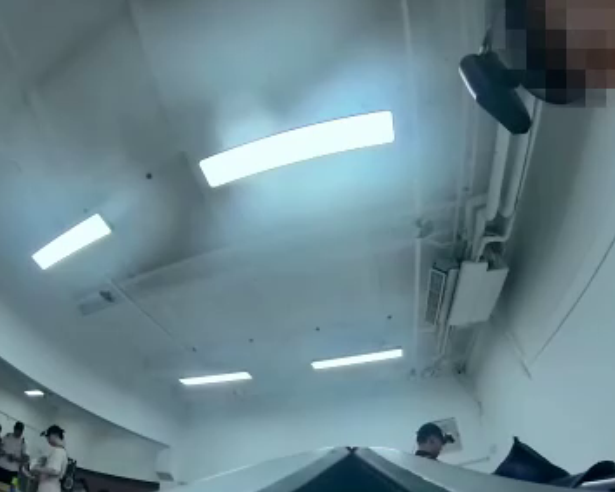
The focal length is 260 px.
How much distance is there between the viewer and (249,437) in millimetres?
3795

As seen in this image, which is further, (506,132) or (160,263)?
(160,263)

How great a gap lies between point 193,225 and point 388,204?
2.028 metres

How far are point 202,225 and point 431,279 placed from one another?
242.8 cm

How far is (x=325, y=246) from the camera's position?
2.808m

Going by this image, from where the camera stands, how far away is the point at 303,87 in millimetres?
2141

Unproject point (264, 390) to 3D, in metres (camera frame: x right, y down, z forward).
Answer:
(-0.890, 2.655, 4.452)

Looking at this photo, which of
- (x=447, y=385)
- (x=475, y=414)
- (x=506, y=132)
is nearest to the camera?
(x=506, y=132)

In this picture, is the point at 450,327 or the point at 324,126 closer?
the point at 324,126

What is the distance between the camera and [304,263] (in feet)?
9.663

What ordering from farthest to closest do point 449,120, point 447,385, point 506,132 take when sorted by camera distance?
point 447,385 → point 449,120 → point 506,132

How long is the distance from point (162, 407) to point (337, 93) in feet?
18.226

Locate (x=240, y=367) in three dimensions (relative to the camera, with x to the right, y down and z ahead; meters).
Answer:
(-1.220, 2.035, 4.194)

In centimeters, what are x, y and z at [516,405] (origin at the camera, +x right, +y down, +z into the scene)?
(243.6, 176.3, 204.5)

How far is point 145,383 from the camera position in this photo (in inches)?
158.93

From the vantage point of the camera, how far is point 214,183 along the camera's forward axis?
5.701ft

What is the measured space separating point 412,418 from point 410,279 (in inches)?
93.05

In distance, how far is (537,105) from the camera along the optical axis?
1226 millimetres

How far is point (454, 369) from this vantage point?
144.47 inches

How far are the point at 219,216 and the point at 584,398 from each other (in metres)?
3.729

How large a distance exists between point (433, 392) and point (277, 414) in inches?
109.85

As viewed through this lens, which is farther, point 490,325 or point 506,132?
point 490,325

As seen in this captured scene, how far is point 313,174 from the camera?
2.471 meters
